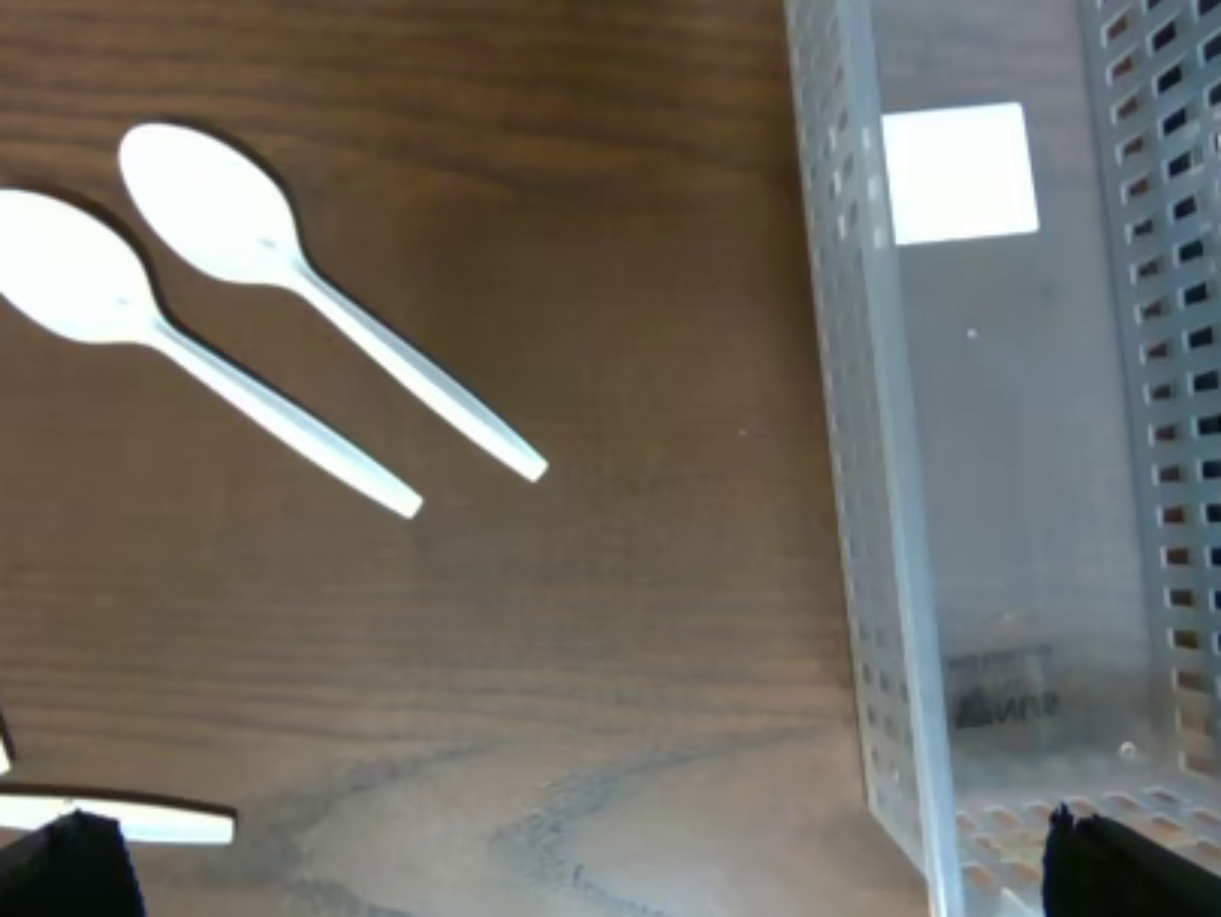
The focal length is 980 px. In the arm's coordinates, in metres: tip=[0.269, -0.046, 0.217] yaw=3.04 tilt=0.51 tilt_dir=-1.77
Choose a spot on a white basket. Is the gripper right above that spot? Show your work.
White basket: at (1129, 595)
Where the gripper would land: (536, 660)
Gap right in the picture ≈ 0.201 m
Gap up in the picture ≈ 0.022 m
Picture right, in the arm's axes = (cos(yaw), sin(yaw)) = (cos(3.04), sin(3.04)) = (-0.995, 0.101)
Picture up, in the arm's axes = (-sin(yaw), cos(yaw)) = (-0.101, -0.995)
Move = gap right × picture right + gap up × picture up = 0.201 × (-0.995, 0.101) + 0.022 × (-0.101, -0.995) = (-0.202, -0.002) m
Target = tip + move = (0.269, -0.046) + (-0.202, -0.002) = (0.067, -0.048) m
Length of the move = √((-0.202)² + (-0.002)²) = 0.202 m
Lined up (within 0.02 m)? 0.202 ≥ 0.02, so no
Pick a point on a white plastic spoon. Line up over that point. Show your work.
White plastic spoon: at (58, 260)
Where the gripper would land: (536, 660)
Gap right in the picture ≈ -0.156 m
Gap up in the picture ≈ 0.129 m
Picture right, in the arm's axes = (cos(yaw), sin(yaw)) = (cos(3.04), sin(3.04)) = (-0.995, 0.101)
Picture up, in the arm's axes = (-sin(yaw), cos(yaw)) = (-0.101, -0.995)
Move = gap right × picture right + gap up × picture up = -0.156 × (-0.995, 0.101) + 0.129 × (-0.101, -0.995) = (0.142, -0.144) m
Target = tip + move = (0.269, -0.046) + (0.142, -0.144) = (0.411, -0.190) m
Length of the move = √(0.142² + (-0.144)²) = 0.202 m
Already lined up (within 0.02 m)? 0.202 ≥ 0.02, so no
